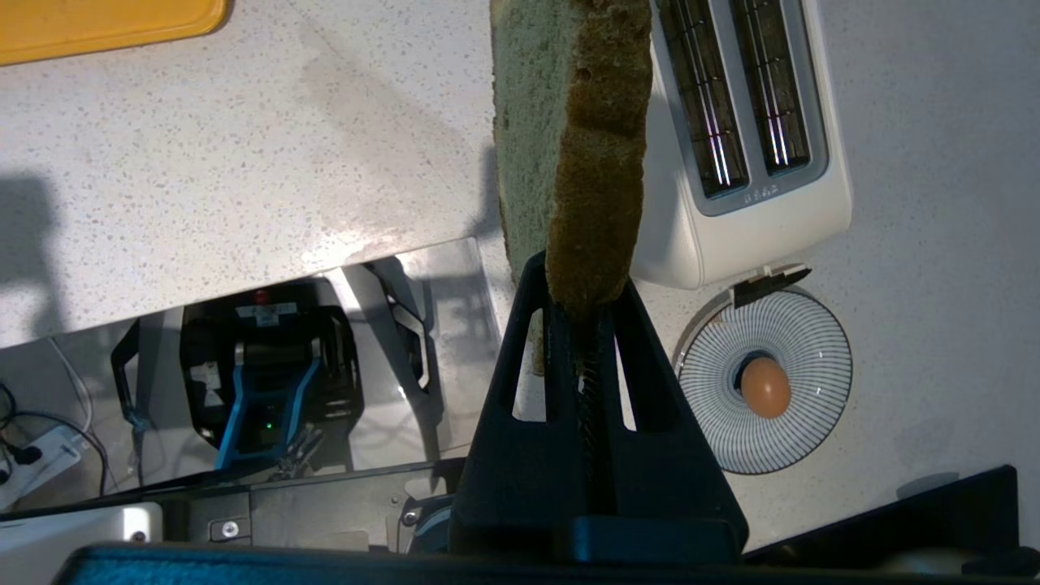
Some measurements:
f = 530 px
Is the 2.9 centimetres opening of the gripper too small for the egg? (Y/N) Y
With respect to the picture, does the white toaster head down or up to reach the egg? Down
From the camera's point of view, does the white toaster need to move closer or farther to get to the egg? Farther
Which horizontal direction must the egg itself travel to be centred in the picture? Left
